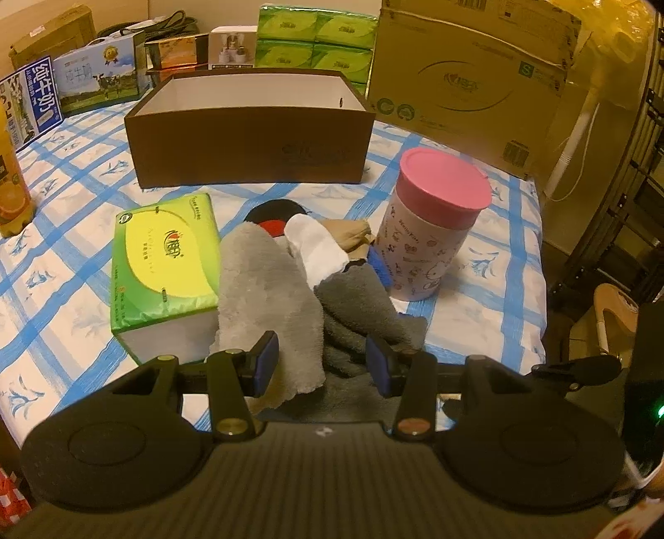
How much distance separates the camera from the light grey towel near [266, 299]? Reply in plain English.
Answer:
Somewhere near 191 millimetres.
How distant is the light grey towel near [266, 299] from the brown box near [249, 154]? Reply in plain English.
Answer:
It comes to 273 millimetres.
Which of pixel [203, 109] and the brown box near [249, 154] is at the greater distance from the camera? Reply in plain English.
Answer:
My answer is the brown box near [249, 154].
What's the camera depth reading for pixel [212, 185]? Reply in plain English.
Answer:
Roughly 418 millimetres.
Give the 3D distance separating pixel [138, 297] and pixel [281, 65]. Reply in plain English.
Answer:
Around 625 millimetres, point to point.
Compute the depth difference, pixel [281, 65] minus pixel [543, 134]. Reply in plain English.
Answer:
118 millimetres more distance.
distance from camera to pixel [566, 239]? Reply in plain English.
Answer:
1028 millimetres, roughly.
